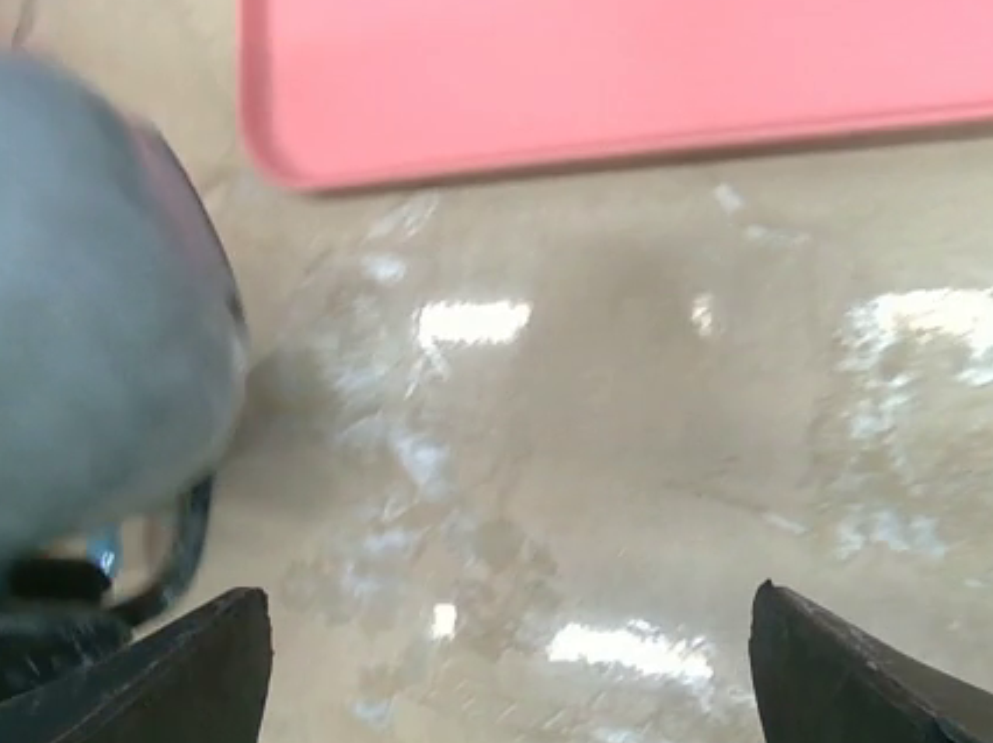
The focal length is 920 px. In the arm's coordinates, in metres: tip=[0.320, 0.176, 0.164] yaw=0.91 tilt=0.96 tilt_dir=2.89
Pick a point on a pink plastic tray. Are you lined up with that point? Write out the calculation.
Pink plastic tray: pixel (411, 52)
Going straight down, the gripper lands at: (757, 546)
Gap right in the picture ≈ -0.118 m
Gap up in the picture ≈ 0.171 m
Picture right, in the arm's axes = (cos(yaw), sin(yaw)) = (cos(0.91), sin(0.91)) = (0.614, 0.790)
Picture up, in the arm's axes = (-sin(yaw), cos(yaw)) = (-0.790, 0.614)
Move = gap right × picture right + gap up × picture up = -0.118 × (0.614, 0.790) + 0.171 × (-0.790, 0.614) = (-0.208, 0.012) m
Target = tip + move = (0.320, 0.176) + (-0.208, 0.012) = (0.112, 0.188) m
Distance to move = √((-0.208)² + 0.012²) = 0.208 m
Lined up (within 0.02 m)? 0.208 ≥ 0.02, so no
